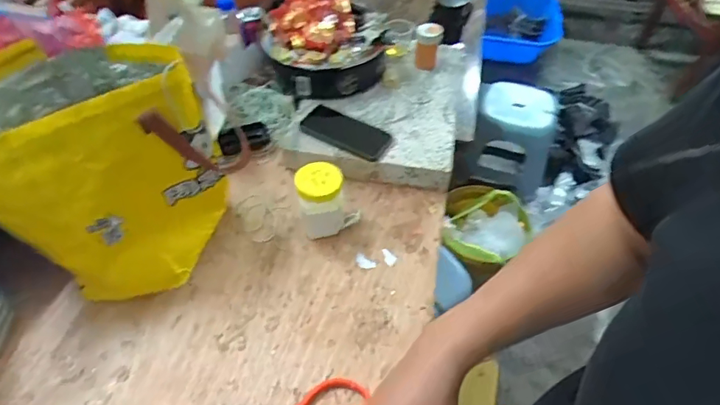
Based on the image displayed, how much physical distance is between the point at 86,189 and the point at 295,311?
0.326m

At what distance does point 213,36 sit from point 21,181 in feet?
1.879

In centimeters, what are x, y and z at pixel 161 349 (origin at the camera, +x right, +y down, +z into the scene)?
(-27.4, 20.3, 70.0)

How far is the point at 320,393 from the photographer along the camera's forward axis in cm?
65.9

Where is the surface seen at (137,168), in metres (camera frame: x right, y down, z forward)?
(-0.295, -0.044, 0.671)

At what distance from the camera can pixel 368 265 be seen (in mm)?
797

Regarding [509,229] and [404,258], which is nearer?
[404,258]

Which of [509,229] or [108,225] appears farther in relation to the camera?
[509,229]

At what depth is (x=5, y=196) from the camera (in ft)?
1.998

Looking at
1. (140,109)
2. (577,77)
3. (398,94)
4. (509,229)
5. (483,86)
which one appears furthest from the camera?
(577,77)

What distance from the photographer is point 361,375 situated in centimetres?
67.8

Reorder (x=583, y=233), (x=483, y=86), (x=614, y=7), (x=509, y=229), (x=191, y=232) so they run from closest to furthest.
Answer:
(x=583, y=233) < (x=191, y=232) < (x=509, y=229) < (x=483, y=86) < (x=614, y=7)

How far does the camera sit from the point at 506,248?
4.376ft

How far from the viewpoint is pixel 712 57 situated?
7.227ft

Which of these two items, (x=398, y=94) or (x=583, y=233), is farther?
(x=398, y=94)

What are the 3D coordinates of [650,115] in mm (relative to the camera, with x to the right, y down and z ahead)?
(1206, -363, 2076)

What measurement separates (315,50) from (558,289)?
749mm

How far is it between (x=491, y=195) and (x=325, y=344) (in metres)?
0.874

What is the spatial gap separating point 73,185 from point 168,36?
49.0cm

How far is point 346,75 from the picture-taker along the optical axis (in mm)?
965

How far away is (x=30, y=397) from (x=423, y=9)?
5.274 feet

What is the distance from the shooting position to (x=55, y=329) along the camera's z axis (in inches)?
27.98

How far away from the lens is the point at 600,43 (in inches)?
96.26
